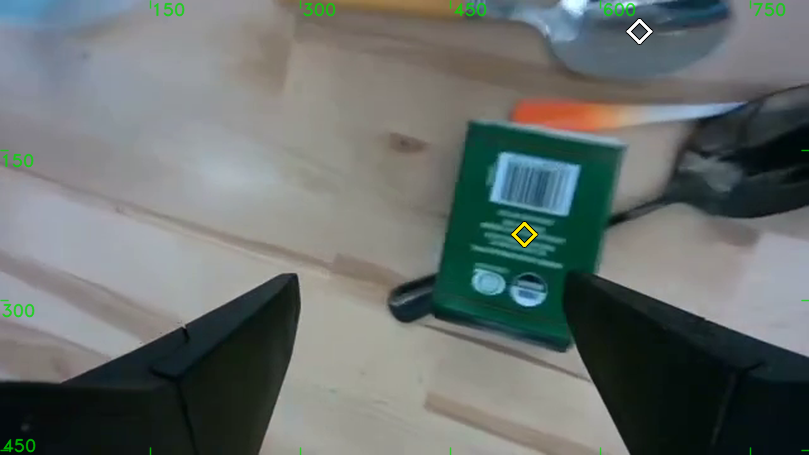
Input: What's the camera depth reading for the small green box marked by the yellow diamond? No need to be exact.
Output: 158 millimeters
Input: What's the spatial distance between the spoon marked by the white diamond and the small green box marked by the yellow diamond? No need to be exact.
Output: 86 millimeters
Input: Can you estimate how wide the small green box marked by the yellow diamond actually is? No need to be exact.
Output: 57 millimeters
